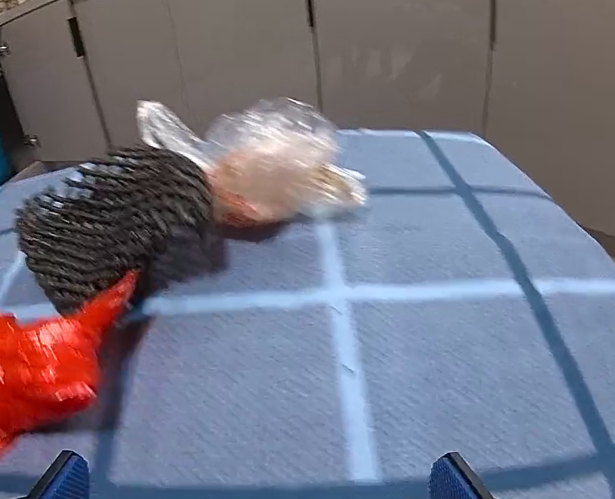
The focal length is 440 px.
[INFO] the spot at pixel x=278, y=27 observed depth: 1057 mm
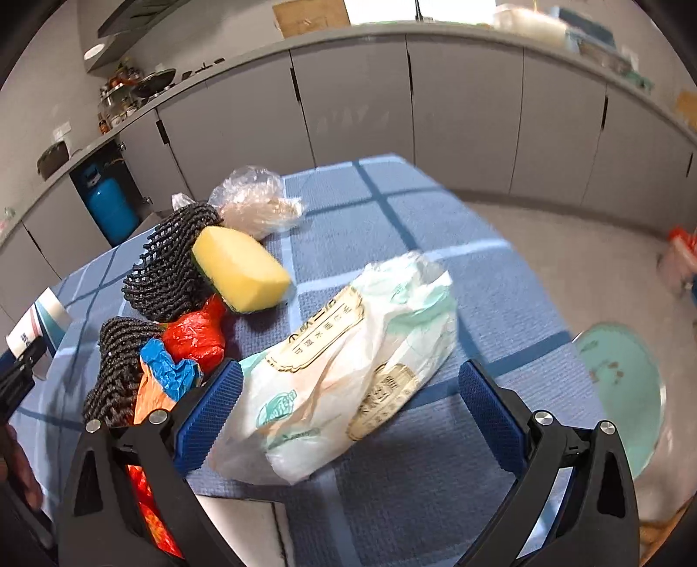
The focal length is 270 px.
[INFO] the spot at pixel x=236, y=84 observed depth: 824 mm
